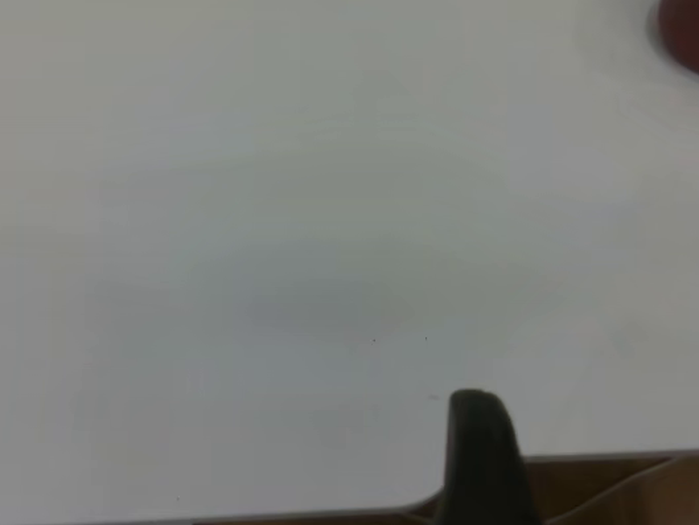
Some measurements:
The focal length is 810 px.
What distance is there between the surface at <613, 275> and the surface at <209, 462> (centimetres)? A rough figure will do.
~27 centimetres

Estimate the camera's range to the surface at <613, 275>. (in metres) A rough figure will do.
~0.50 metres

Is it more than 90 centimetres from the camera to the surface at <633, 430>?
Nope

